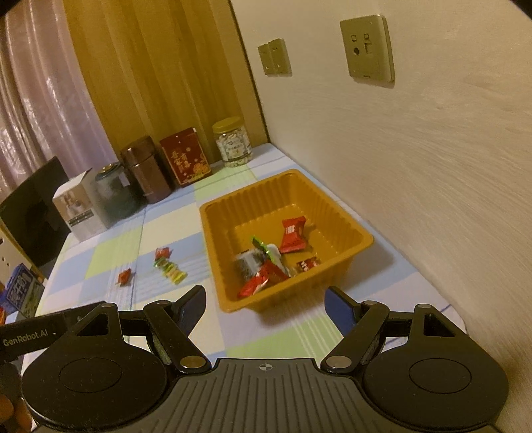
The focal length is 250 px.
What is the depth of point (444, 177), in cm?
21.3
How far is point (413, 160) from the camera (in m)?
0.25
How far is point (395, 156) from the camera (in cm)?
28.1
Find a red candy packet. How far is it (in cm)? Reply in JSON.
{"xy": [292, 241], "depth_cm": 40.2}
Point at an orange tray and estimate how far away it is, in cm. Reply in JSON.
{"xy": [255, 209], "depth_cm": 50.4}
